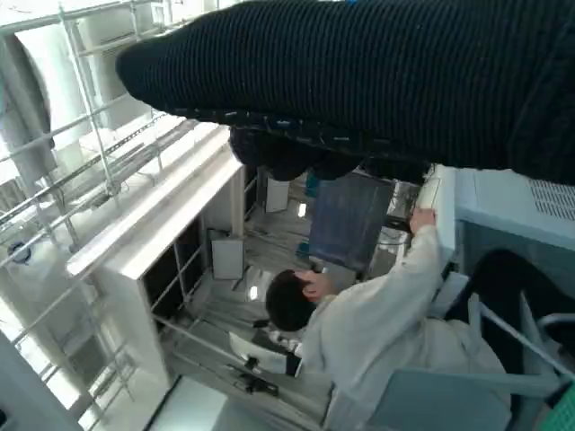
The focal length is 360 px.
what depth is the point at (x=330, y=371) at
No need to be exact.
around 1.1 meters
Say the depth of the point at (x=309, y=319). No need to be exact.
around 1.2 meters
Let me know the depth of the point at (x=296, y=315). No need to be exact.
around 1.2 meters
